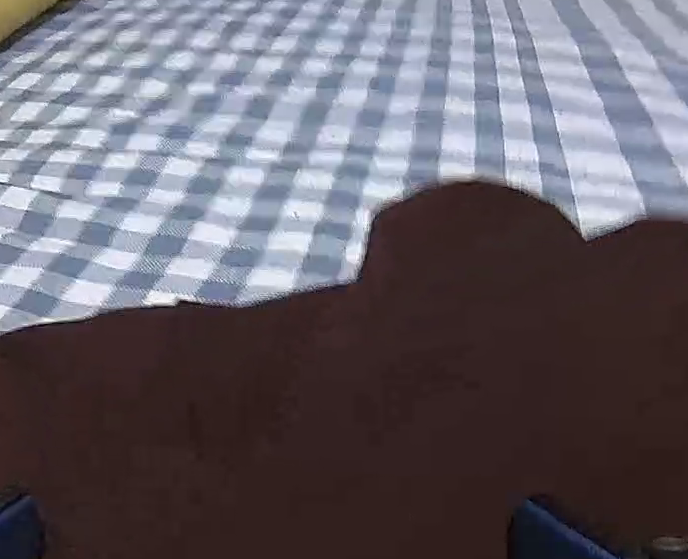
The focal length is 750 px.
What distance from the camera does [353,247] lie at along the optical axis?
0.271m

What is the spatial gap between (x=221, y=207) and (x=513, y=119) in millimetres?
176

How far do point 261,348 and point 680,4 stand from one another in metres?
0.733

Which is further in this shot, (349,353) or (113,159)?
(113,159)

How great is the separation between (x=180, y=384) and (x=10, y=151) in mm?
225

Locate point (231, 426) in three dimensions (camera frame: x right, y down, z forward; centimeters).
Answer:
(-2.5, 3.3, 16.4)

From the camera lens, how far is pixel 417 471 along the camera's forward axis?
0.514 ft

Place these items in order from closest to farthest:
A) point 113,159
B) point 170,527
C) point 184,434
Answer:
point 170,527 < point 184,434 < point 113,159

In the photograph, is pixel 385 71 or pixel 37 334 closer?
pixel 37 334

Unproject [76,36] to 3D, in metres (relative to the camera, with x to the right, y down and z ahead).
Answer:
(-0.196, -0.184, 0.509)

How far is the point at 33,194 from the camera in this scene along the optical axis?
299 millimetres

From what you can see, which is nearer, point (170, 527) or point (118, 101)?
point (170, 527)

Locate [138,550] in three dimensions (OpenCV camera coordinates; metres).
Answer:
(-0.040, 0.054, 0.137)

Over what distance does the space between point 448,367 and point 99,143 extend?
0.774 feet

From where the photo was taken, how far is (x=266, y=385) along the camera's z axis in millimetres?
175

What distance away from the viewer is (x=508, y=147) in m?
0.353

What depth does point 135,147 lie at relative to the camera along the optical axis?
1.131ft

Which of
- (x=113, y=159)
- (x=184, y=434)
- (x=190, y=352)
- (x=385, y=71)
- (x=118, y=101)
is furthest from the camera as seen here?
(x=385, y=71)

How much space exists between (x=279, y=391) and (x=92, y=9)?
520 mm

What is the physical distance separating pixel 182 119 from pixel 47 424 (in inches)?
9.43

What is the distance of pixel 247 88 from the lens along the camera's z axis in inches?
16.16

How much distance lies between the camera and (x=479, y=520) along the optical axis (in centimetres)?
14.7

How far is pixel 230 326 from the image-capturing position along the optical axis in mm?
193
